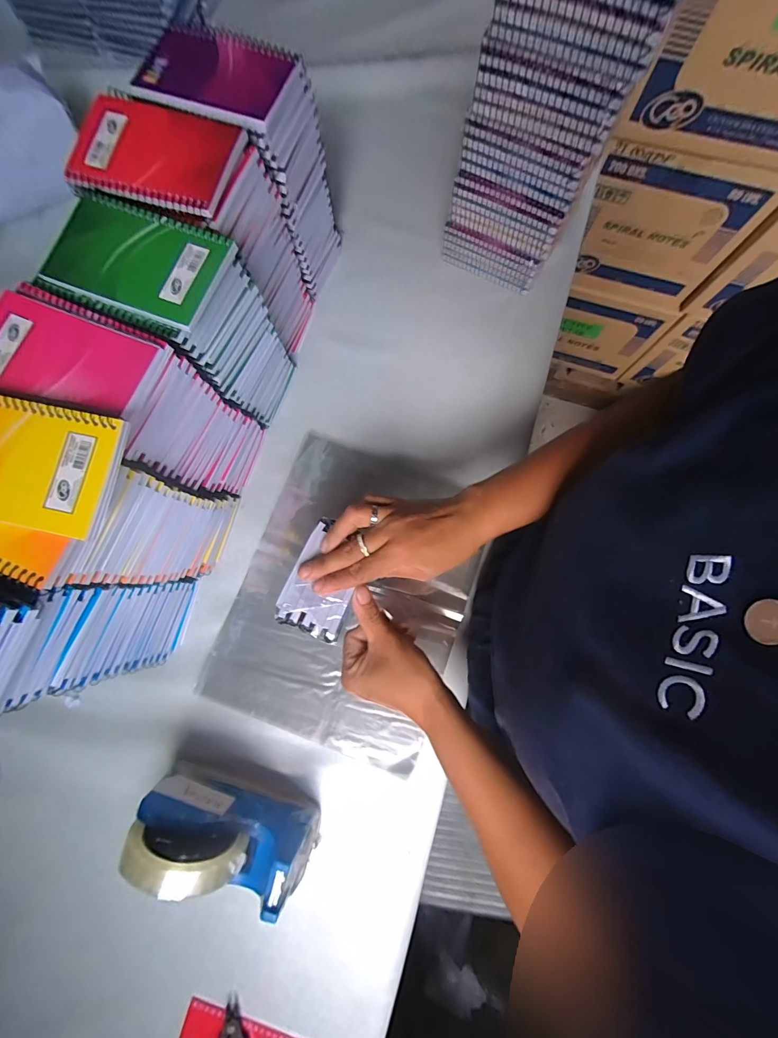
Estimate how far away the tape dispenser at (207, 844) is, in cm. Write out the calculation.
Edges: (135, 820), (304, 873)
Actual size ≈ 16.3 cm
Size in pixels = √((304 − 135)² + (873 − 820)²) = 177 px
Focal length ≈ 390 px
Depth = focal length × actual size / size in pixels = 390 × 16.3 / 177 = 35.9 cm
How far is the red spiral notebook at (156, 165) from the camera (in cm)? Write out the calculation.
Edges: (77, 135), (232, 174)
Actual size ≈ 13.0 cm
Size in pixels = √((232 − 77)² + (174 − 135)²) = 160 px
Depth = focal length × actual size / size in pixels = 390 × 13.0 / 160 = 31.7 cm
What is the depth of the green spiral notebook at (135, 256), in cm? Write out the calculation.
Edges: (60, 234), (213, 293)
Actual size ≈ 12.6 cm
Size in pixels = √((213 − 60)² + (293 − 234)²) = 164 px
Depth = focal length × actual size / size in pixels = 390 × 12.6 / 164 = 30.0 cm
